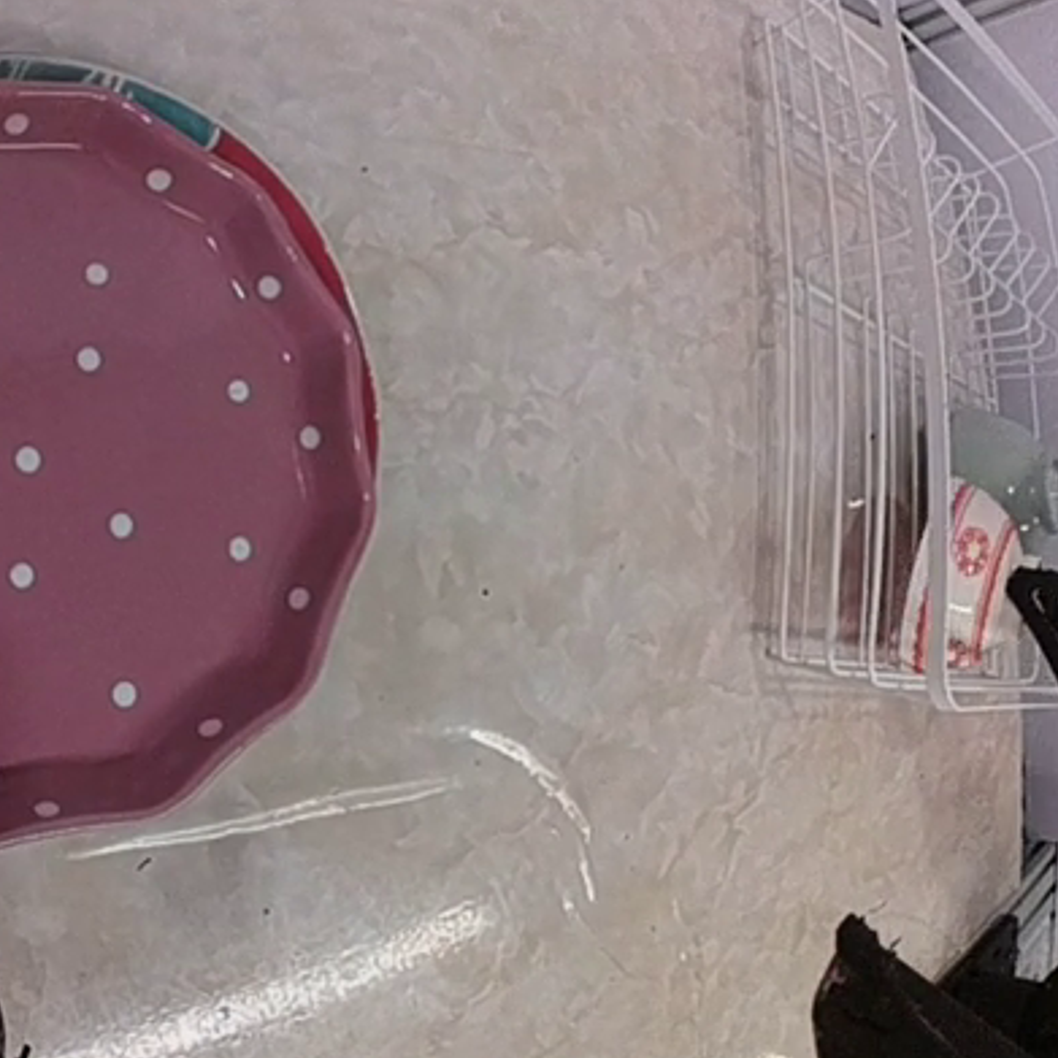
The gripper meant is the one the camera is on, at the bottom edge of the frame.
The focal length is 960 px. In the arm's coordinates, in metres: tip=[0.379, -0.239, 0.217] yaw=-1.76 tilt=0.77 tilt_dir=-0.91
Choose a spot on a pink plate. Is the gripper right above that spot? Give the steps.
Pink plate: at (4, 469)
Going straight down, the gripper lands at: (83, 806)
Offset right in the image ≈ -0.016 m
Offset up in the image ≈ 0.083 m
Image right, in the arm's axes = (cos(yaw), sin(yaw)) = (cos(-1.76), sin(-1.76)) = (-0.188, -0.982)
Image up, in the arm's axes = (-sin(yaw), cos(yaw)) = (0.982, -0.188)
Move = offset right · image right + offset up · image up = -0.016 · (-0.188, -0.982) + 0.083 · (0.982, -0.188) = (0.085, 0.000) m
Goal = tip + move = (0.379, -0.239) + (0.085, 0.000) = (0.464, -0.239) m
Length of the move = √(0.085² + 0.000²) = 0.085 m
Lined up (within 0.02 m)? 0.085 ≥ 0.02, so no
